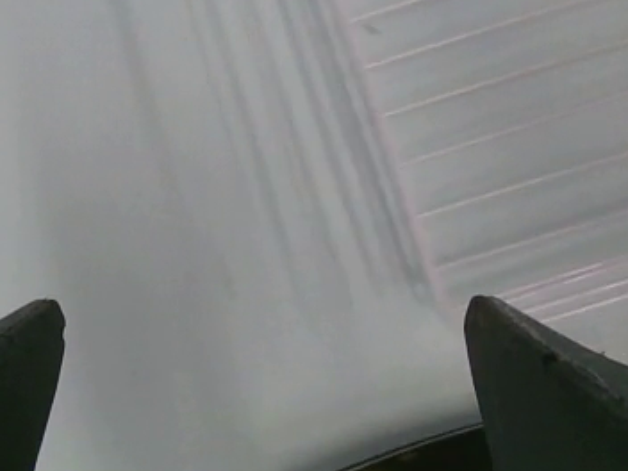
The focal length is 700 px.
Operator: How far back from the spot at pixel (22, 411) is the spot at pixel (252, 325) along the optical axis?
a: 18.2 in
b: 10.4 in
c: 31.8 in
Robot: b
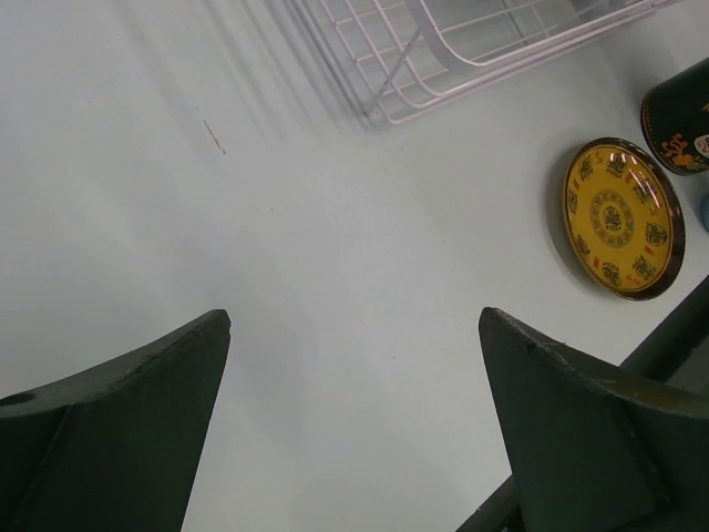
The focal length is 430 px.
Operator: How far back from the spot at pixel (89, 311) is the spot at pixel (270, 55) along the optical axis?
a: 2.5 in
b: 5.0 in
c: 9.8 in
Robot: a
